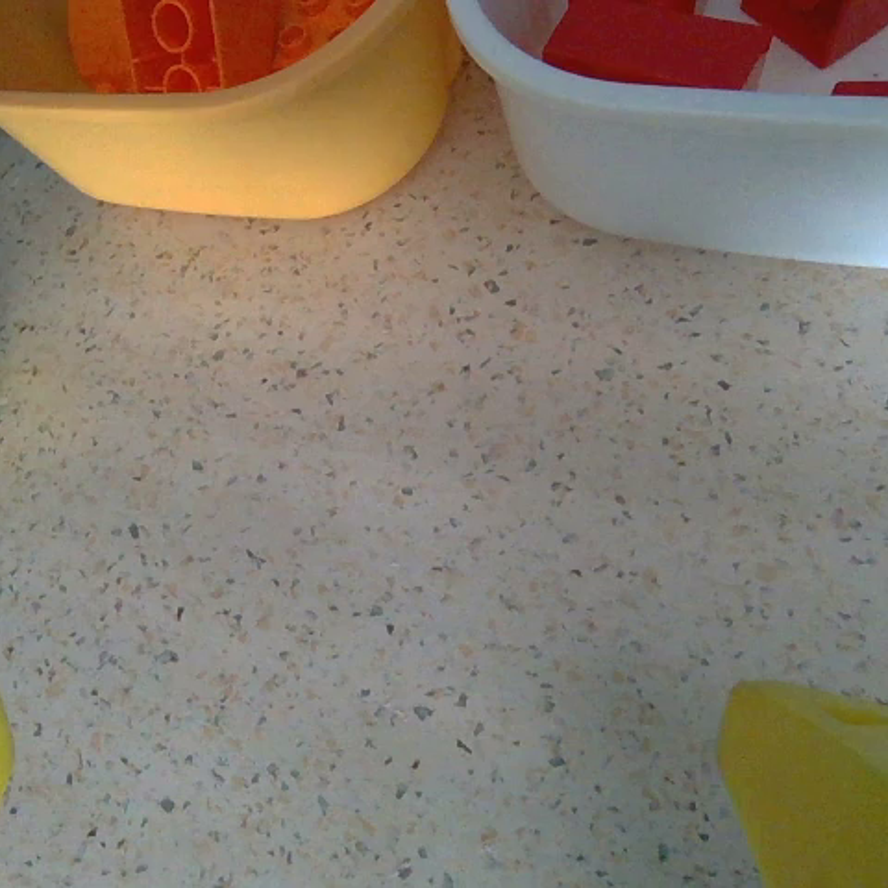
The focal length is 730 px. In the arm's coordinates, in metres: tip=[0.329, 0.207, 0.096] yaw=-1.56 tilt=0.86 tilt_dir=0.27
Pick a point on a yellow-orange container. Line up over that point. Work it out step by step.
Yellow-orange container: pixel (304, 143)
Spot straight below the gripper: (465, 722)
Error right in the image ≈ -0.024 m
Error up in the image ≈ 0.134 m
Image right, in the arm's axes = (cos(yaw), sin(yaw)) = (cos(-1.56), sin(-1.56)) = (0.011, -1.000)
Image up, in the arm's axes = (-sin(yaw), cos(yaw)) = (1.000, 0.011)
Move = error right · image right + error up · image up = -0.024 · (0.011, -1.000) + 0.134 · (1.000, 0.011) = (0.134, 0.025) m
Target = tip + move = (0.329, 0.207) + (0.134, 0.025) = (0.463, 0.232) m
Length of the move = √(0.134² + 0.025²) = 0.136 m
Lined up before moving (within 0.02 m)? 0.136 ≥ 0.02, so no
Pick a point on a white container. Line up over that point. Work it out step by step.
White container: pixel (818, 176)
Spot straight below the gripper: (465, 722)
Error right in the image ≈ 0.081 m
Error up in the image ≈ 0.095 m
Image right, in the arm's axes = (cos(yaw), sin(yaw)) = (cos(-1.56), sin(-1.56)) = (0.011, -1.000)
Image up, in the arm's axes = (-sin(yaw), cos(yaw)) = (1.000, 0.011)
Move = error right · image right + error up · image up = 0.081 · (0.011, -1.000) + 0.095 · (1.000, 0.011) = (0.096, -0.080) m
Target = tip + move = (0.329, 0.207) + (0.096, -0.080) = (0.425, 0.127) m
Length of the move = √(0.096² + (-0.080)²) = 0.125 m
Lined up before moving (within 0.02 m)? 0.125 ≥ 0.02, so no
